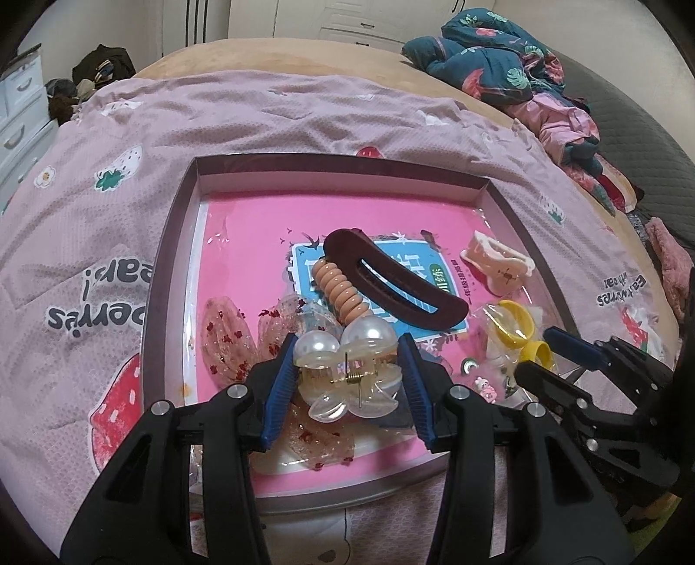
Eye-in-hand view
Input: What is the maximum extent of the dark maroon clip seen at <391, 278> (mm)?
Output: 109
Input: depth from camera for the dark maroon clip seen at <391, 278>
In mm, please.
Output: 168
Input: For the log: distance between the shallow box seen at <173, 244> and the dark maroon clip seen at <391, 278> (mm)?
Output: 142
